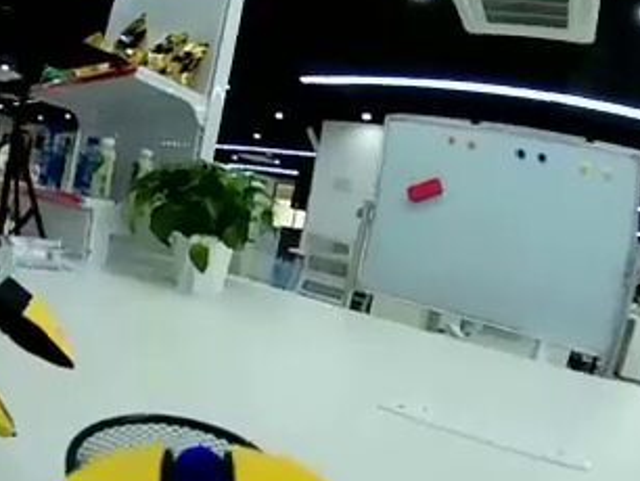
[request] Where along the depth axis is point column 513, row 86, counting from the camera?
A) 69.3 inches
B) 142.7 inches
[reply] B
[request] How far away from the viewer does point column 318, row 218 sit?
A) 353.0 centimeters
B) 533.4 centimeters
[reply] B
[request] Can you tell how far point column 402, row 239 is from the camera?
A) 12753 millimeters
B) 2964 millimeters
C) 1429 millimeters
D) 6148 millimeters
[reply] C
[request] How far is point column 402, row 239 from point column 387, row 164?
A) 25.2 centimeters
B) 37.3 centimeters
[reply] A
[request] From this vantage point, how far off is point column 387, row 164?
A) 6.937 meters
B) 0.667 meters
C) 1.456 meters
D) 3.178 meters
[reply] C
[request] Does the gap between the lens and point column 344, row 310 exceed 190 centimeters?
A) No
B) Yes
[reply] A
